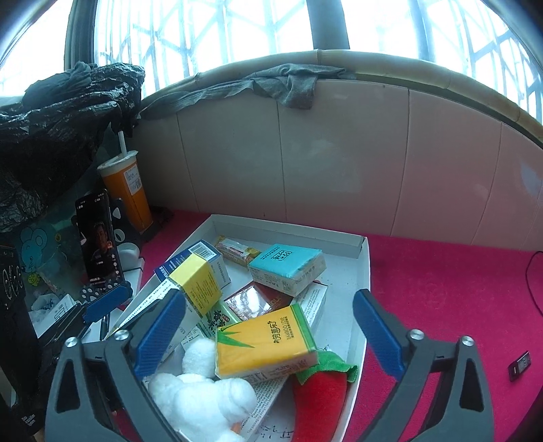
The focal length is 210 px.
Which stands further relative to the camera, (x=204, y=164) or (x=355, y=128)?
(x=204, y=164)

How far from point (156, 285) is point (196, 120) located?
0.284 m

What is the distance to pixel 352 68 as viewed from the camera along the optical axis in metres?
0.225

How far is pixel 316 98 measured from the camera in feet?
0.825

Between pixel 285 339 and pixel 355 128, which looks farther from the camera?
pixel 355 128

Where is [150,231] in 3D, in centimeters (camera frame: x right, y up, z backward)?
(-23.9, 0.0, -37.6)

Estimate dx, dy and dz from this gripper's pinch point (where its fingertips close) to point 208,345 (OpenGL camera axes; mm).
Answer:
(-50, -56, -17)

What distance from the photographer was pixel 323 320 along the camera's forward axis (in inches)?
8.65

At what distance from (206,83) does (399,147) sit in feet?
1.099

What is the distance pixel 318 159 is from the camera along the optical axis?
0.306 meters

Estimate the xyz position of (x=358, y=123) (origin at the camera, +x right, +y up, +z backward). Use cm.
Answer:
(12.8, 15.4, -25.3)

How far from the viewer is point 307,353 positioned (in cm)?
12.5

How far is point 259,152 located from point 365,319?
0.989ft

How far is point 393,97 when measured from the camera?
21.1cm

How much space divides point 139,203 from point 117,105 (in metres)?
0.198

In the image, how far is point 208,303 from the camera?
0.186m

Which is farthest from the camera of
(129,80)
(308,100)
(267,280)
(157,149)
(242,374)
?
(157,149)

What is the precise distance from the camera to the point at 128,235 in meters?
0.290

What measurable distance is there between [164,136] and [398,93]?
0.428 metres

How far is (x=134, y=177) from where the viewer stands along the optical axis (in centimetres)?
33.1

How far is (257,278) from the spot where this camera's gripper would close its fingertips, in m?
0.112

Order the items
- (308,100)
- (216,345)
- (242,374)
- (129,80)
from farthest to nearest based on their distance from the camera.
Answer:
(129,80) → (308,100) → (216,345) → (242,374)

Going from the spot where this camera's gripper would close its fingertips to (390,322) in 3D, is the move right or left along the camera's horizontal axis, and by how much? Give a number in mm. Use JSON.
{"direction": "right", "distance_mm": 52}

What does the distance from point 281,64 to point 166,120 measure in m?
0.243

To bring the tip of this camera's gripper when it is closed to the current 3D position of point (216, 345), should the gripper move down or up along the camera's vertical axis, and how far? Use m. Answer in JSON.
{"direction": "down", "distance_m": 0.051}

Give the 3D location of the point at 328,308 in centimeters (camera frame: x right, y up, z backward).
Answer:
(7.1, -9.2, -23.3)

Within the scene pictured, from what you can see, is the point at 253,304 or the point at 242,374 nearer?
the point at 242,374
